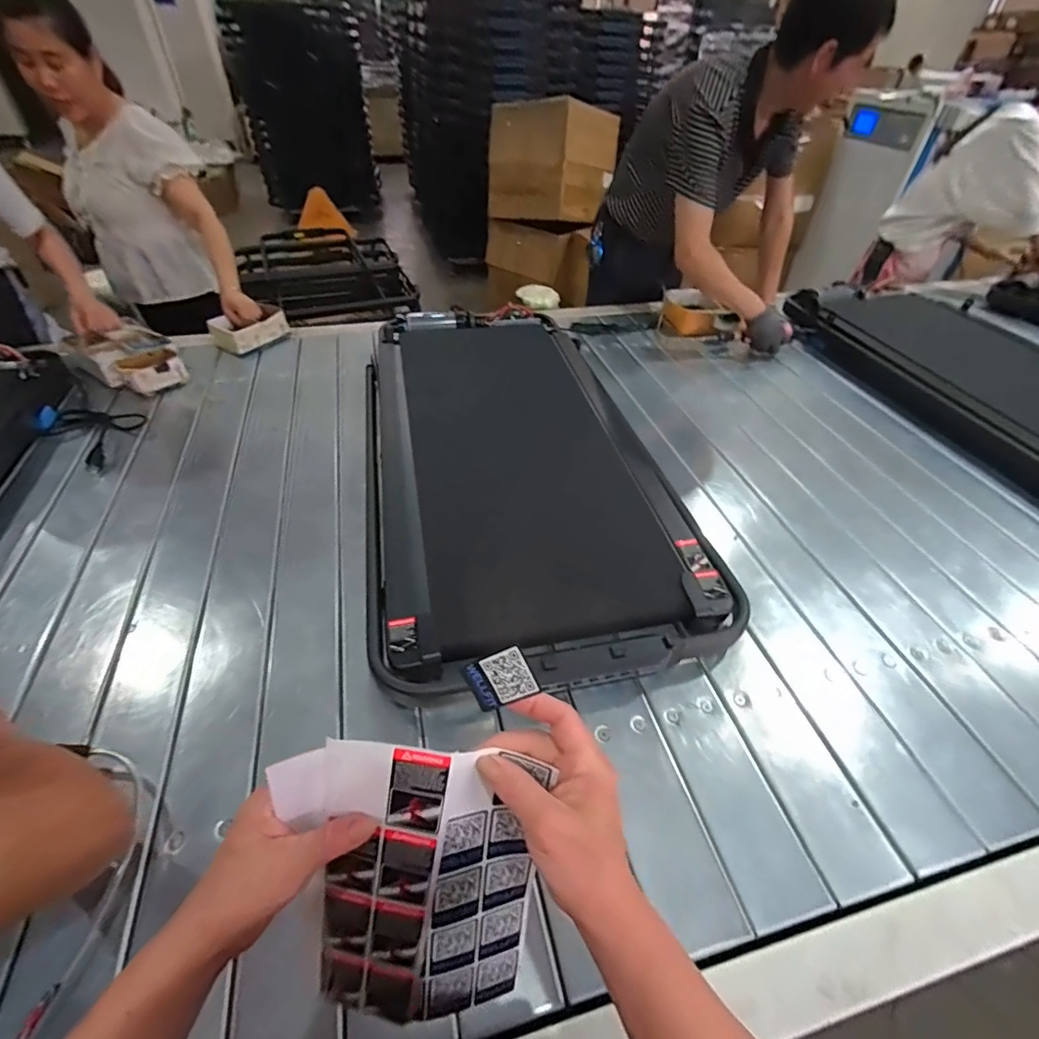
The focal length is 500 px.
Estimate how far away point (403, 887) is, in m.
0.341
